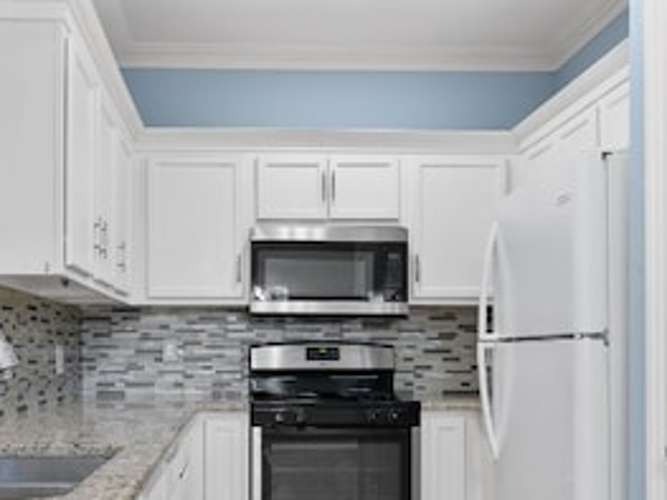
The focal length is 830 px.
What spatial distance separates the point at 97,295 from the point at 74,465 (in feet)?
4.48

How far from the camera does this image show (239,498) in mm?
3583

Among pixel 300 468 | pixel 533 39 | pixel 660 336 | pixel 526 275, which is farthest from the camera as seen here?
pixel 533 39

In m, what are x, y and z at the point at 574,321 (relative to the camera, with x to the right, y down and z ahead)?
(0.63, 0.20, 2.25)

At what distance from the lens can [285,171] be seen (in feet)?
13.2

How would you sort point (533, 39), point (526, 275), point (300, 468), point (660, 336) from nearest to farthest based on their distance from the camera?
point (660, 336) → point (526, 275) → point (300, 468) → point (533, 39)

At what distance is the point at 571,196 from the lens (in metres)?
2.28

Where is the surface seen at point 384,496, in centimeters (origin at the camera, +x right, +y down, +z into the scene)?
(22, 110, 363)

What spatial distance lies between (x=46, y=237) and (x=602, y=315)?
61.3 inches

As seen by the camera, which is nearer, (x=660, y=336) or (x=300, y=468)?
(x=660, y=336)

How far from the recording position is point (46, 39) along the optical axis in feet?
8.07

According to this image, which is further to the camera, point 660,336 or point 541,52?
point 541,52

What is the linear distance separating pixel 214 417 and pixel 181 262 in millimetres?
772

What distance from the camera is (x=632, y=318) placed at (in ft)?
6.68

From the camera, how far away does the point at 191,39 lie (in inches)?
166

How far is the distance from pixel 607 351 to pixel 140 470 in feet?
4.11

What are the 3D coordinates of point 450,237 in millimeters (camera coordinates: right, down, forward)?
(548, -45, 4072)

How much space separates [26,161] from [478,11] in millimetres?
2308

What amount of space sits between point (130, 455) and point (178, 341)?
2.39m

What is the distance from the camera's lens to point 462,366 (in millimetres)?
4298

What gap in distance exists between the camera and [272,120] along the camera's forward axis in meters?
4.34

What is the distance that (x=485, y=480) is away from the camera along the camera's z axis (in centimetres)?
369

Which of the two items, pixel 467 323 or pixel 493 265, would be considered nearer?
pixel 493 265
